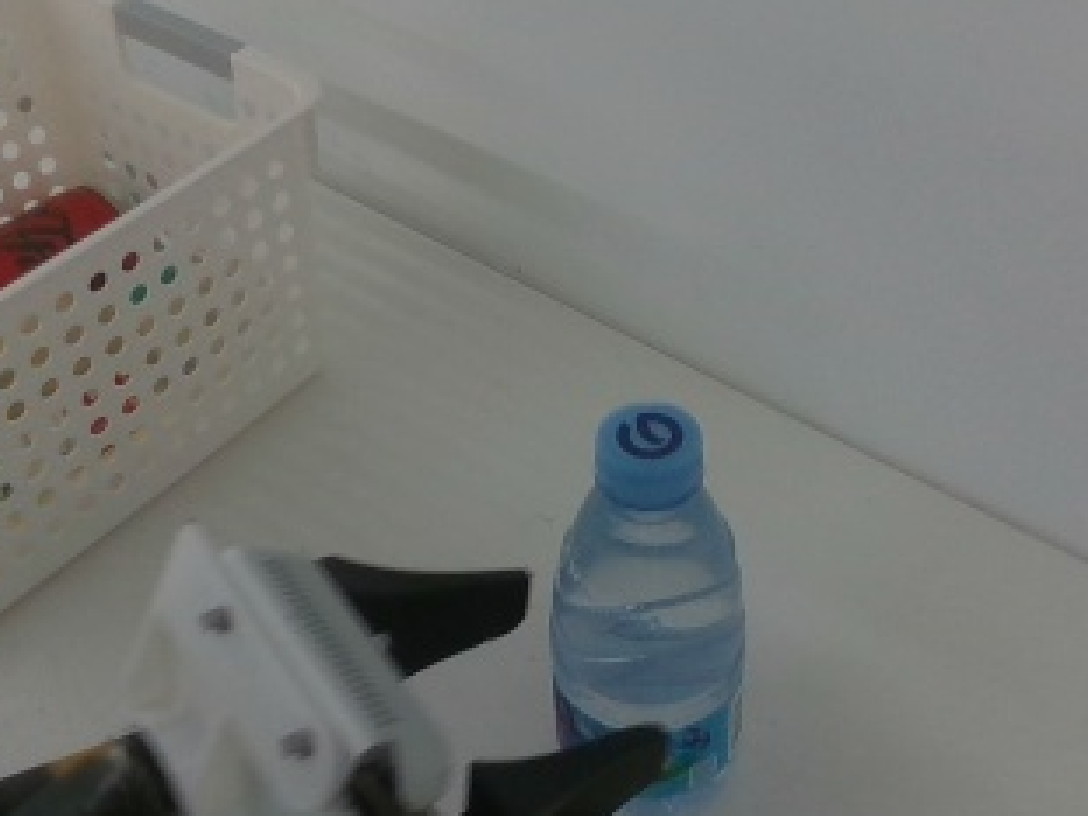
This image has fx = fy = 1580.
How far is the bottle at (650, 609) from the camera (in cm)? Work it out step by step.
Real size ~ 5.9 cm
Endpoints: (550, 609), (743, 609)
Apparent size = 743 - 550 = 193 px
Depth = focal length * real size / apparent size = 1580 * 5.9 / 193 = 48.3 cm
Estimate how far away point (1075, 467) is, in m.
0.616
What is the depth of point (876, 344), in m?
0.646
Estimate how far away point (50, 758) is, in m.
0.583
